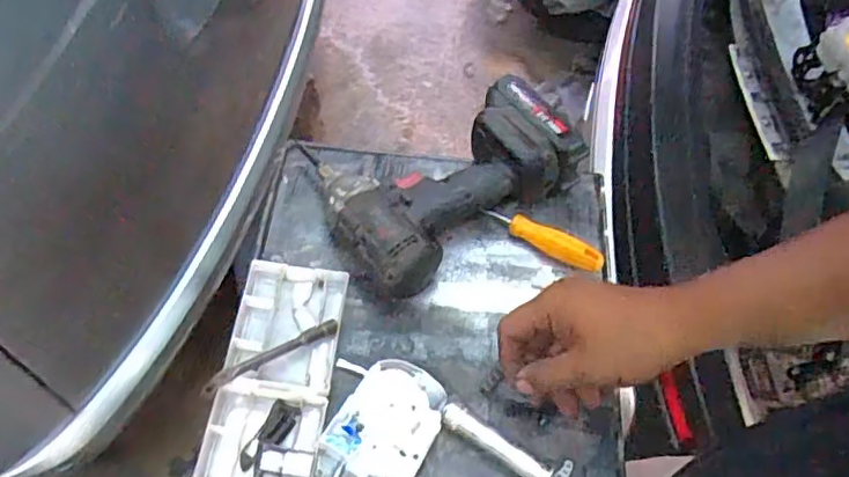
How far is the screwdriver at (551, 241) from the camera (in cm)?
60.1
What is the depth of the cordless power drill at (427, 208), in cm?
59.2
